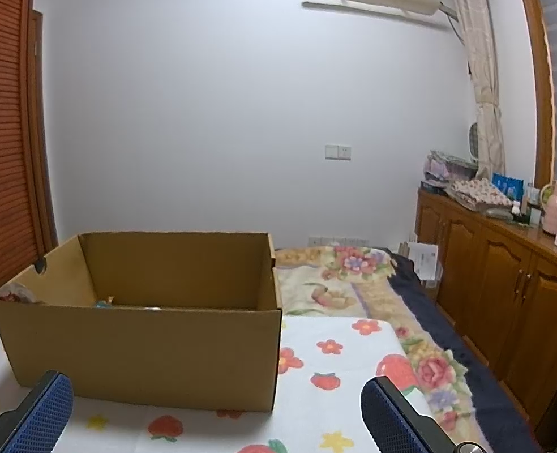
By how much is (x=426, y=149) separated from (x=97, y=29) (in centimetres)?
230.7

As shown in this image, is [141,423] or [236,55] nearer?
[141,423]

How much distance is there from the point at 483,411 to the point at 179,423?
0.701 meters

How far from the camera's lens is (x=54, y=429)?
7.3 centimetres

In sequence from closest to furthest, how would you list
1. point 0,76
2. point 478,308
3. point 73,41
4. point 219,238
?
point 219,238 → point 0,76 → point 478,308 → point 73,41

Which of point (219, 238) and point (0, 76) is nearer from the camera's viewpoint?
point (219, 238)

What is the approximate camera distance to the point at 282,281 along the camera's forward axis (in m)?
1.270

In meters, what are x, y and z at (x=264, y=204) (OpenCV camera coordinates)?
(-0.087, -0.140, 2.235)

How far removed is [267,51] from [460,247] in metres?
1.575

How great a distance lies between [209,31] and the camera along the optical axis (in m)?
1.905

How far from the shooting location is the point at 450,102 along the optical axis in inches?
82.76

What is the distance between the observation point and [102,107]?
6.471 ft

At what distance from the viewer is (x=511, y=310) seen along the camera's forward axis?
1224 mm

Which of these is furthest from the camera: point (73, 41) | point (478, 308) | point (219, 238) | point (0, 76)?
point (73, 41)

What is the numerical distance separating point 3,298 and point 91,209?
215.1 cm

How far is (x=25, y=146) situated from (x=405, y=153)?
2136mm

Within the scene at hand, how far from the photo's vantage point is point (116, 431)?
266 mm

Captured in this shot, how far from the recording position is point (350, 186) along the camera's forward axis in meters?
2.236

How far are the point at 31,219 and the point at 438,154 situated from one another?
2.267 m

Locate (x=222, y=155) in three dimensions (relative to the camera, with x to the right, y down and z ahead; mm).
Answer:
(-336, -447, 2128)

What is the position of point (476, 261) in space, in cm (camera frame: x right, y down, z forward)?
(100.5, 13.9, 154.8)

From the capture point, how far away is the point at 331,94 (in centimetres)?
206.8

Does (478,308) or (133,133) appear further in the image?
(133,133)
